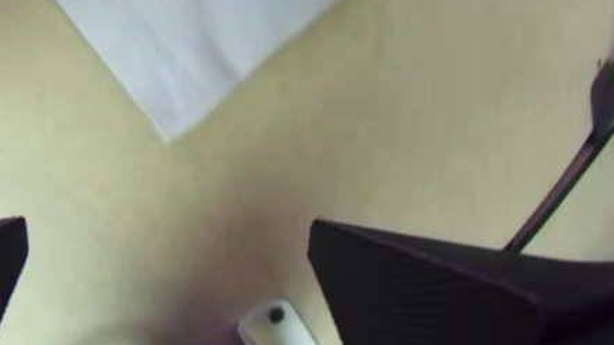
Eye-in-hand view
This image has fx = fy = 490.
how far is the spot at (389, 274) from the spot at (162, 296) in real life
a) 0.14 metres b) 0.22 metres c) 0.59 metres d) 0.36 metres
a
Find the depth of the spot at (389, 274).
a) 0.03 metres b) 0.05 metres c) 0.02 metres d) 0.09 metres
d
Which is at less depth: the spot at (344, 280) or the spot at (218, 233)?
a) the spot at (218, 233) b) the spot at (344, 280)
b
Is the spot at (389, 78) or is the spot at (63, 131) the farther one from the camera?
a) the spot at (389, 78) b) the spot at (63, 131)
a
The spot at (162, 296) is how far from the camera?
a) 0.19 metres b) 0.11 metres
a
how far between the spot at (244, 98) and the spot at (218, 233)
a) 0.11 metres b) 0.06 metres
b
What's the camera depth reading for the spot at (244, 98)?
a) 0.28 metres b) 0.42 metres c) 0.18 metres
c
